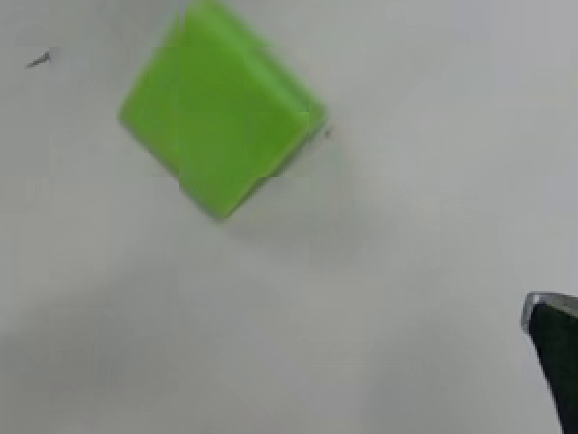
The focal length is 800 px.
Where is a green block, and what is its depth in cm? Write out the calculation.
Position in the image: (220, 106)
Edges: (158, 46), (277, 174)
Apparent size = √((277 - 158)² + (174 - 46)²) = 175 px
True size ≈ 3.2 cm
Distance = focal length × true size / apparent size = 800 × 3.2 / 175 = 14.6 cm
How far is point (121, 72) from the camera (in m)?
0.155
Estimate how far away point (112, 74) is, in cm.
15.5
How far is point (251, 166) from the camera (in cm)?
14.4
